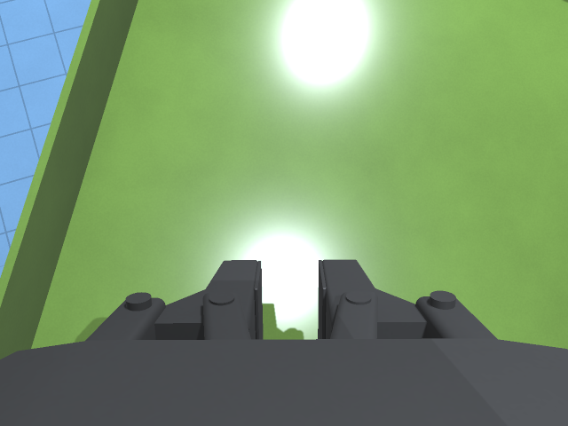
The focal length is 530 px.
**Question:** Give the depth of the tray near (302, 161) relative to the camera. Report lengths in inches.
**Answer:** 9.4

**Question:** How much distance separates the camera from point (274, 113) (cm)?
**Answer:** 24.2

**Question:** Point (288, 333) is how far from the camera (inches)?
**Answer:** 8.8

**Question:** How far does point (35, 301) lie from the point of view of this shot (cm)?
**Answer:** 20.6

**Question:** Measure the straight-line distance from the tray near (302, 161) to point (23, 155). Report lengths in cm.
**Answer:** 12.1

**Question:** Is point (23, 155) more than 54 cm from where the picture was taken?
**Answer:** No.

